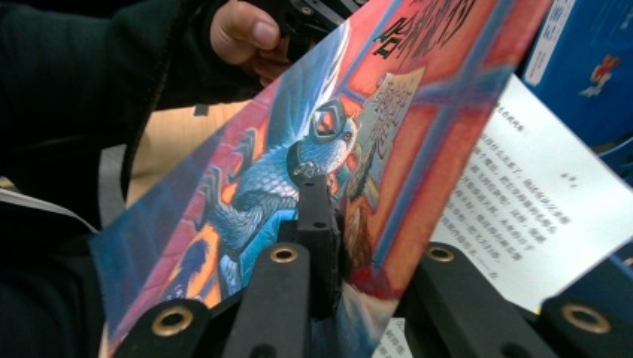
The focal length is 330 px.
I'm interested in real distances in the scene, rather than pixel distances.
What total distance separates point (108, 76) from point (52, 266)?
0.197 meters

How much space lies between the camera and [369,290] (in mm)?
79

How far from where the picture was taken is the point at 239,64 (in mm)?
275

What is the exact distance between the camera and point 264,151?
0.546ft

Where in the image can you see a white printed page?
(523, 185)

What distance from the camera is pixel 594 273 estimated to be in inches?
7.21

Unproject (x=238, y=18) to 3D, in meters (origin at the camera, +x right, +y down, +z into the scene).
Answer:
(-0.054, -0.112, 0.225)

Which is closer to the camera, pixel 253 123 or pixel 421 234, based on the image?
pixel 421 234

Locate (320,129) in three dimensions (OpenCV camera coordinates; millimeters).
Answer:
(2, -23, 151)

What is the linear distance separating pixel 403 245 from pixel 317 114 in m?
0.102

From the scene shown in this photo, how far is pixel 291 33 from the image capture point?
0.719 feet

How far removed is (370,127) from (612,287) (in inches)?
6.98

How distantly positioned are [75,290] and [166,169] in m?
0.152

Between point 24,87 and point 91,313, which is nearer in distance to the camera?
point 91,313

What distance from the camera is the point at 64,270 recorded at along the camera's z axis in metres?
0.310

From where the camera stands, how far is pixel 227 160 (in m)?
0.178

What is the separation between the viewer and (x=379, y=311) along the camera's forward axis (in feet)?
0.246

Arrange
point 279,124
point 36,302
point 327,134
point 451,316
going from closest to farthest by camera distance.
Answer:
point 451,316 < point 327,134 < point 279,124 < point 36,302
